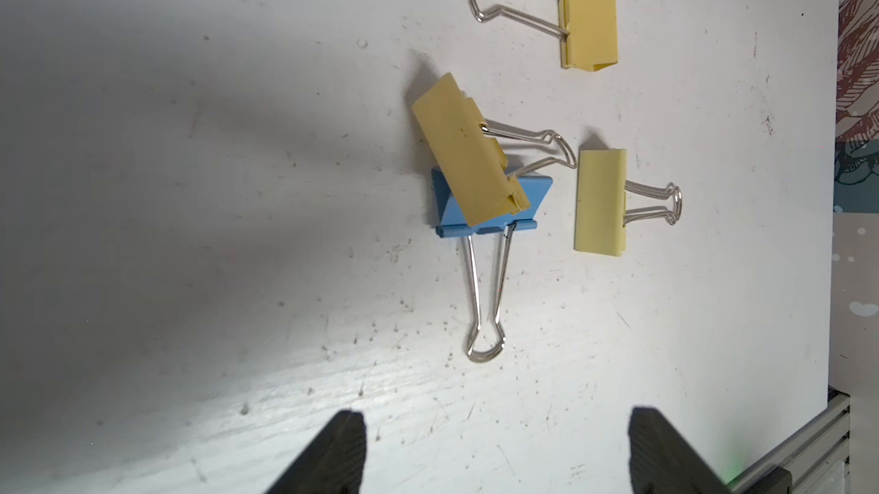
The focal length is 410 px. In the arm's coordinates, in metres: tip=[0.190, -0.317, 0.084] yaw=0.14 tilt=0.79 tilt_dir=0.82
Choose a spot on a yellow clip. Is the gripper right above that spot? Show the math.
Yellow clip: pixel (471, 156)
Spot straight below the gripper: (378, 336)
Error right in the picture ≈ 0.023 m
Error up in the picture ≈ 0.062 m
Picture right, in the arm's axes = (cos(yaw), sin(yaw)) = (cos(0.14), sin(0.14)) = (0.990, 0.140)
Picture up, in the arm's axes = (-sin(yaw), cos(yaw)) = (-0.140, 0.990)
Move = error right × picture right + error up × picture up = 0.023 × (0.990, 0.140) + 0.062 × (-0.140, 0.990) = (0.014, 0.065) m
Target = tip + move = (0.190, -0.317) + (0.014, 0.065) = (0.204, -0.252) m
Distance to move = √(0.014² + 0.065²) = 0.066 m
Lined up (within 0.02 m)? 0.066 ≥ 0.02, so no
